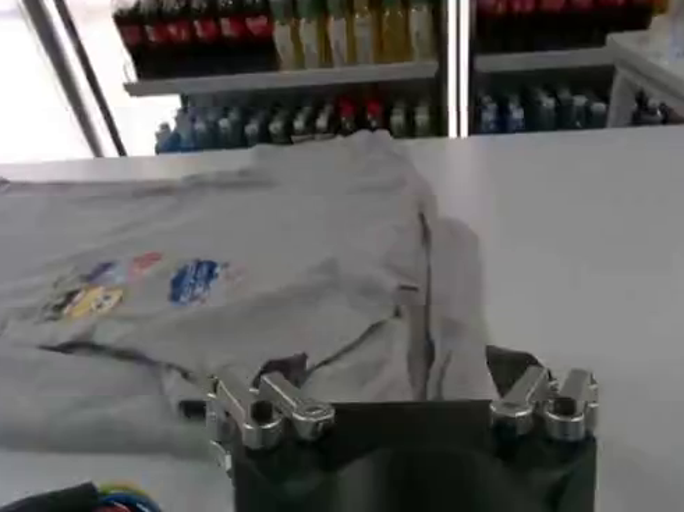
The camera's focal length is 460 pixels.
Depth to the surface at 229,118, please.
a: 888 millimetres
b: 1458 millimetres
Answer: b
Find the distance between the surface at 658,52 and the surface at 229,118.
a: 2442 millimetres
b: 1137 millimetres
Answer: b
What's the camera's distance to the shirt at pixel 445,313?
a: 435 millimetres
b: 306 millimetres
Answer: b
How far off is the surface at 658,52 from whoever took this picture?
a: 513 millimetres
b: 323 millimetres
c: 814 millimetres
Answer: c
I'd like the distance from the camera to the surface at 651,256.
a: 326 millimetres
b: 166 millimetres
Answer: a
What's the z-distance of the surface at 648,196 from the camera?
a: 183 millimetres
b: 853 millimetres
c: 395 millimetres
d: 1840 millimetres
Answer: c
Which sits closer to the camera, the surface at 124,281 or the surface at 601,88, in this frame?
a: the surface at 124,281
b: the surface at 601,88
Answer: a
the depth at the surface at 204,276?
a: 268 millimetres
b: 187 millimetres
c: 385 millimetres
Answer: c
